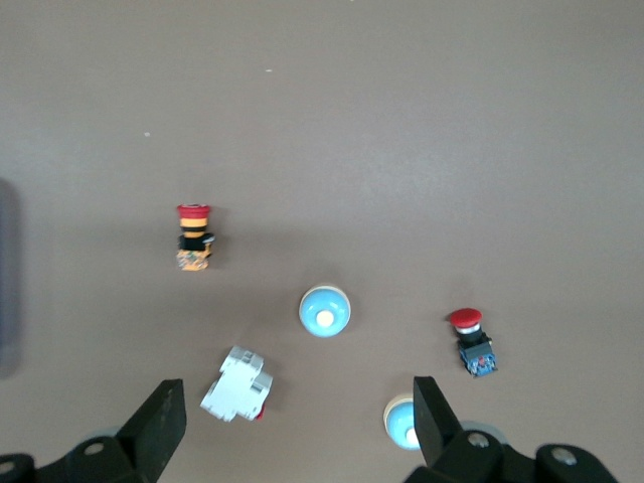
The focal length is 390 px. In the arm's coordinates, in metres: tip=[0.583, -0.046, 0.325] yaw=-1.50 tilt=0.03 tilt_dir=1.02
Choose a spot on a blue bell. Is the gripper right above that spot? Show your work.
Blue bell: at (325, 311)
Where the gripper would land: (319, 265)
Gap right in the picture ≈ 0.007 m
Gap up in the picture ≈ -0.049 m
Picture right, in the arm's axes = (cos(yaw), sin(yaw)) = (cos(-1.50), sin(-1.50)) = (0.071, -0.997)
Picture up, in the arm's axes = (-sin(yaw), cos(yaw)) = (0.997, 0.071)
Move = gap right × picture right + gap up × picture up = 0.007 × (0.071, -0.997) + (-0.049) × (0.997, 0.071) = (-0.048, -0.010) m
Goal = tip + move = (0.583, -0.046) + (-0.048, -0.010) = (0.535, -0.056) m
Distance to move = √((-0.048)² + (-0.010)²) = 0.049 m
Lined up (within 0.02 m)? 0.049 ≥ 0.02, so no
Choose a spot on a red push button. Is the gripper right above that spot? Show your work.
Red push button: at (471, 341)
Where the gripper would land: (319, 265)
Gap right in the picture ≈ 0.184 m
Gap up in the picture ≈ -0.092 m
Picture right, in the arm's axes = (cos(yaw), sin(yaw)) = (cos(-1.50), sin(-1.50)) = (0.071, -0.997)
Picture up, in the arm's axes = (-sin(yaw), cos(yaw)) = (0.997, 0.071)
Move = gap right × picture right + gap up × picture up = 0.184 × (0.071, -0.997) + (-0.092) × (0.997, 0.071) = (-0.079, -0.190) m
Goal = tip + move = (0.583, -0.046) + (-0.079, -0.190) = (0.504, -0.236) m
Distance to move = √((-0.079)² + (-0.190)²) = 0.206 m
Lined up (within 0.02 m)? 0.206 ≥ 0.02, so no
